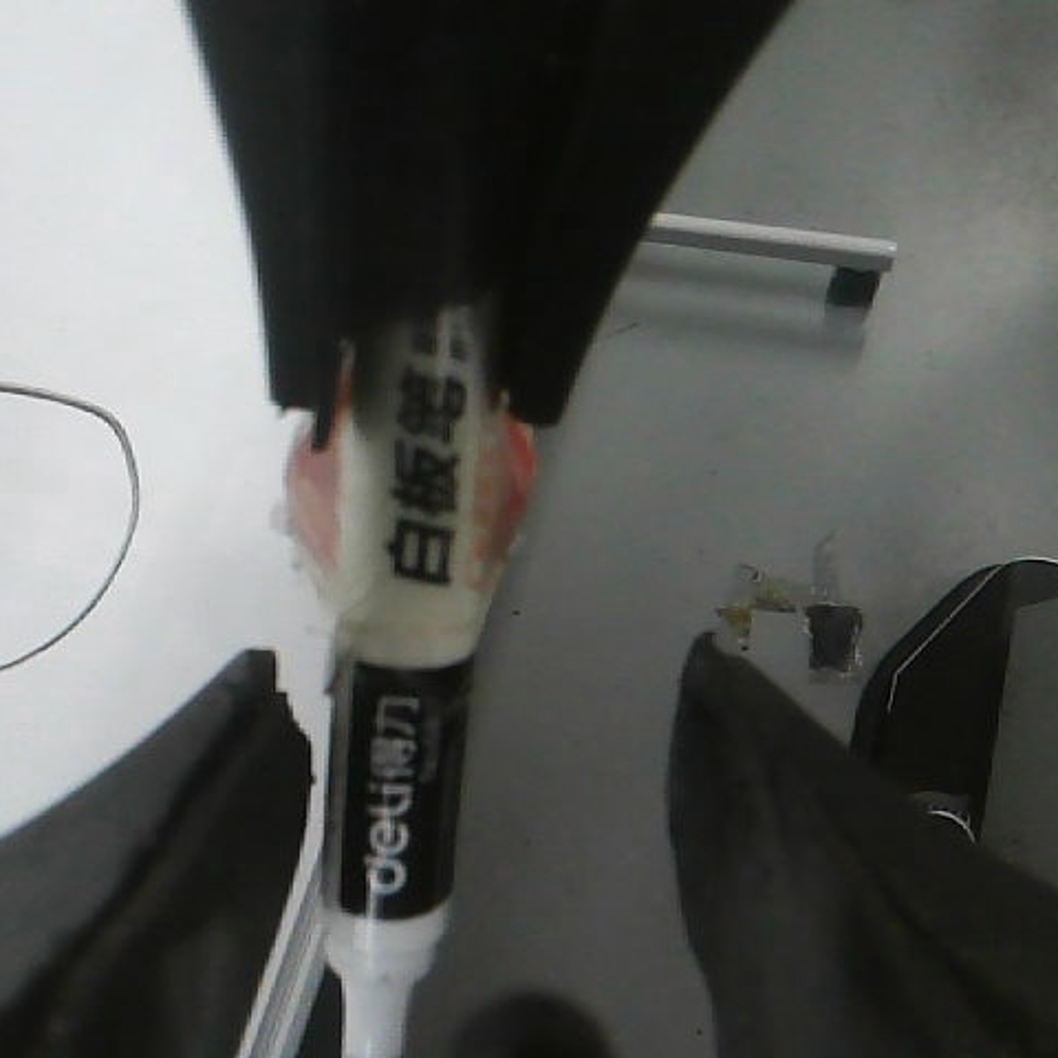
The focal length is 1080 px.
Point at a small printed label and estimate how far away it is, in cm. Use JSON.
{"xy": [406, 728], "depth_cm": 9.9}
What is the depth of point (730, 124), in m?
1.426
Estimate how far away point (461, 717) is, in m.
0.103
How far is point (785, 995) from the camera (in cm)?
8.7
